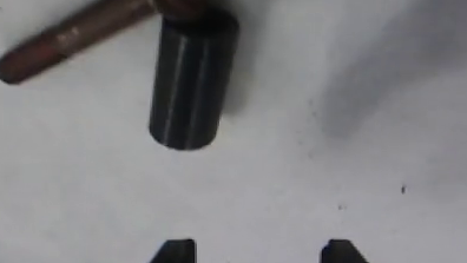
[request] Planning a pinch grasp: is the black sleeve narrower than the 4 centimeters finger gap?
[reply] Yes
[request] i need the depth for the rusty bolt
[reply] 13.5 centimeters
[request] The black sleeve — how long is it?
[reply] 3.2 centimeters
